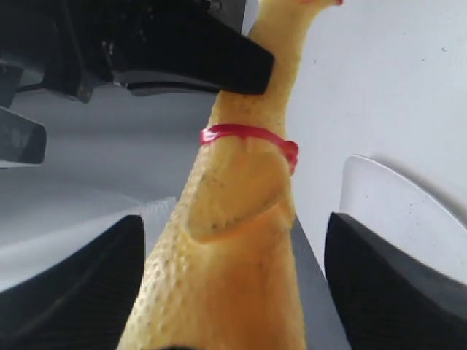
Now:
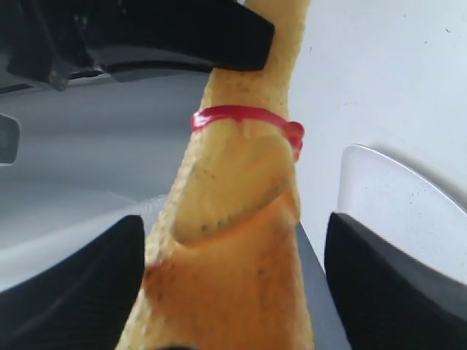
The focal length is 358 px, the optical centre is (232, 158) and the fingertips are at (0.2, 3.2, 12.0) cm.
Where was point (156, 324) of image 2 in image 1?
[172, 304]
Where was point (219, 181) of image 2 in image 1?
[226, 189]
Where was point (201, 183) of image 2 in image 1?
[210, 189]
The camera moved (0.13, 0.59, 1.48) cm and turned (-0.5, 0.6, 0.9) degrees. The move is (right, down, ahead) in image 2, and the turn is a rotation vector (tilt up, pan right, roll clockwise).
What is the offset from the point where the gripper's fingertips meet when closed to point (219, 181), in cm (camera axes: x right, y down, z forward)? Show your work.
Same point in image 1: (226, 189)
Lens distortion: small
Corrected for the turn = (226, 189) rotated by (0.5, -0.6, -0.9) degrees = (223, 186)
Shift in y = 186 − 181 = 5 px, too small to triangulate
Estimated depth ≈ 11.3 cm
Right of the camera = (x − centre x) × depth ÷ focal length = (219 − 232) × 11.3 ÷ 358 = -0.4 cm
Down from the camera = (y − centre y) × depth ÷ focal length = (181 − 158) × 11.3 ÷ 358 = 0.7 cm
Offset = (right, down, depth) − fingertips = (-0.4, 0.7, 11.3) − (0.2, 3.2, 12.0) = (-0.6, -2.5, -0.7) cm
Between the fingers? no
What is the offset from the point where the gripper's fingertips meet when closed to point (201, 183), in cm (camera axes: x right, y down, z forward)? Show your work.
Same point in image 1: (210, 189)
Lens distortion: small
Corrected for the turn = (210, 189) rotated by (0.5, -0.6, -0.9) degrees = (207, 186)
Shift in x = 207 − 201 = 6 px, too small to triangulate
Estimated depth ≈ 11.3 cm
Right of the camera = (x − centre x) × depth ÷ focal length = (201 − 232) × 11.3 ÷ 358 = -1.0 cm
Down from the camera = (y − centre y) × depth ÷ focal length = (183 − 158) × 11.3 ÷ 358 = 0.8 cm
Offset = (right, down, depth) − fingertips = (-1.0, 0.8, 11.3) − (0.2, 3.2, 12.0) = (-1.2, -2.4, -0.7) cm
Between the fingers? no
